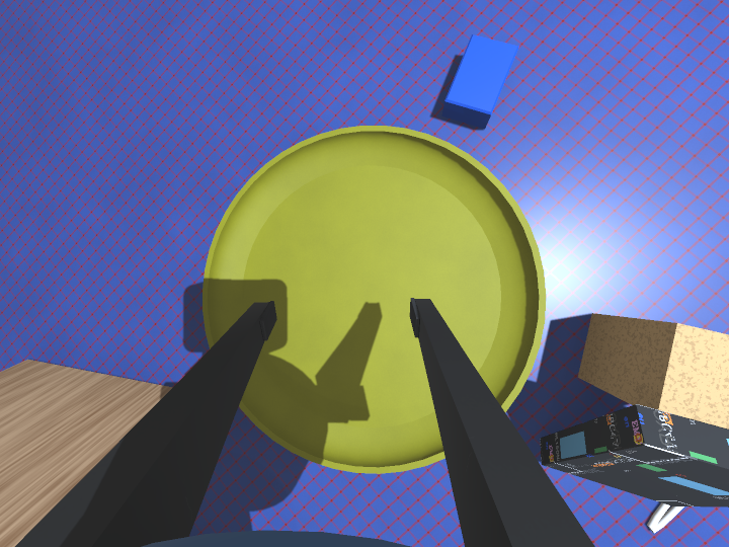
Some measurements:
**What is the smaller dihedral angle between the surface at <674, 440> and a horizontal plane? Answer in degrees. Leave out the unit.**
34

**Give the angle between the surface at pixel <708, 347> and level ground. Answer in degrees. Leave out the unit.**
0

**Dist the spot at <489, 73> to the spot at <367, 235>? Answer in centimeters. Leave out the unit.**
12.4

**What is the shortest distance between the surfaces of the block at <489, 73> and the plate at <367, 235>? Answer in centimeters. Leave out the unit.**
2.5

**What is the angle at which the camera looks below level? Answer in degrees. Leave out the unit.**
81

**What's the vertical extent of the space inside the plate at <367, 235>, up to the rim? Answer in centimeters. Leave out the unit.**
1.6

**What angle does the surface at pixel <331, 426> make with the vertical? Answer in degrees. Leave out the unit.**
67

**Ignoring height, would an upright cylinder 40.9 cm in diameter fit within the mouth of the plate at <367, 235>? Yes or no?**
No.

